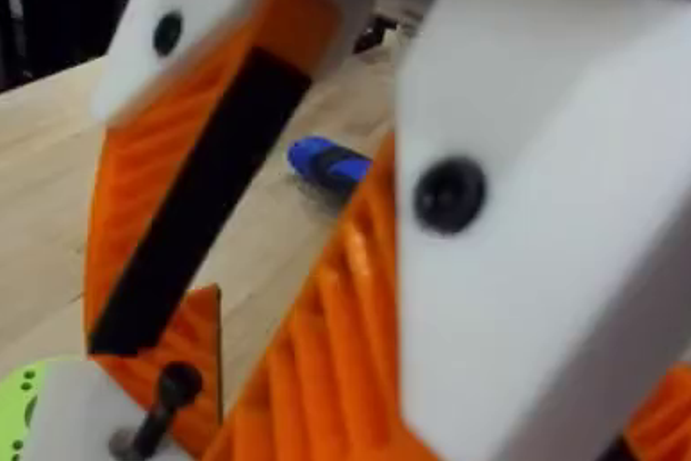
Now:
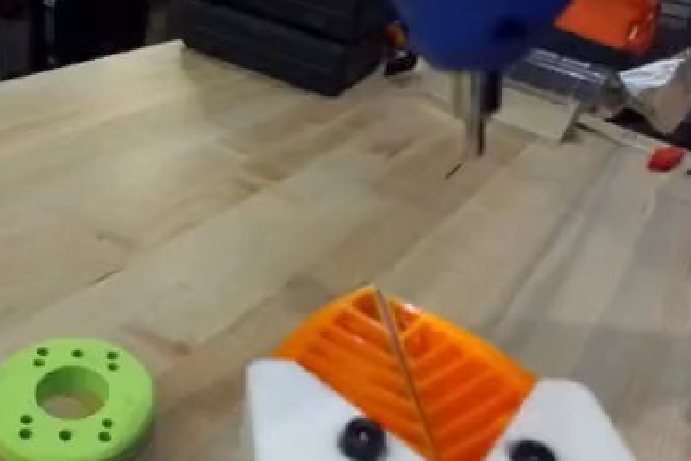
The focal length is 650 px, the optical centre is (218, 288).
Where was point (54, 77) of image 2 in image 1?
[23, 94]
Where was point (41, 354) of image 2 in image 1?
[28, 378]
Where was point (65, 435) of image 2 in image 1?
hidden
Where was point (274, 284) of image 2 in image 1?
[256, 280]
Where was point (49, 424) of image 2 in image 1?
hidden
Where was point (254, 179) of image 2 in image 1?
hidden
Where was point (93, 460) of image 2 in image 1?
out of view
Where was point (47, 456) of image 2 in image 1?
out of view
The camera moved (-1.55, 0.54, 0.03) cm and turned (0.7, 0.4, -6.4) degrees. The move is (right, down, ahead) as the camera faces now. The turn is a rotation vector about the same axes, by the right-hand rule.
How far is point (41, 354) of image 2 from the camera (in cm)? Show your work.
Match in image 1: (28, 378)
Lens distortion: small
Corrected for the turn = (28, 378) rotated by (-0.7, -0.4, 6.4) degrees = (13, 364)
Parallax in x = 13 - 41 = -28 px
Pixels from centre = 13 - 218 = -205 px
Depth = (focal length * move right - pixels from centre * move ahead) / parallax = (650 * (-1.55) - (-205) * 0.03) / (-28) = (-1007.5 - (-6.15)) / (-28) = -1001.35 / (-28) = 35.8 cm
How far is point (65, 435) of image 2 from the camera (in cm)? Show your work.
Match in image 1: hidden, so can't triangulate
Depth by eye ≈ 32.4 cm
